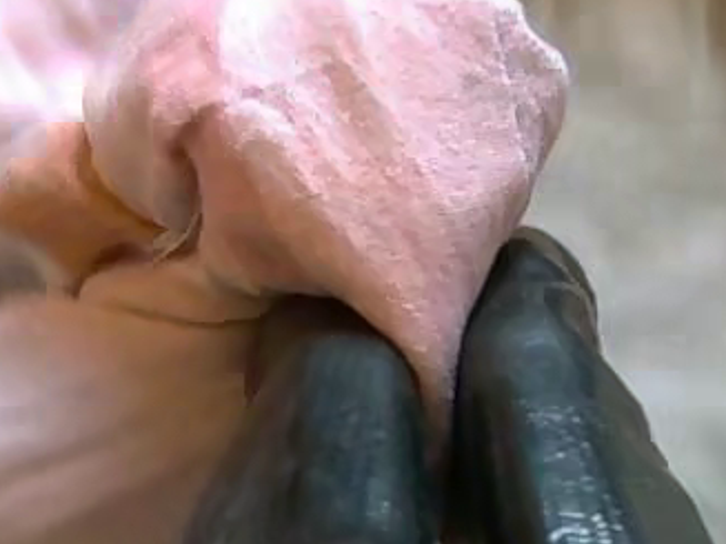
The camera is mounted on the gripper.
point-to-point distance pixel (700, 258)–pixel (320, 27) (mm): 119
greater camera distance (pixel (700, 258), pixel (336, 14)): pixel (700, 258)
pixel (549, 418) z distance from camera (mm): 59
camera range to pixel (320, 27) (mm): 78
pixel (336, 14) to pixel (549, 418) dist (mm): 40
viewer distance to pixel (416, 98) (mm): 76
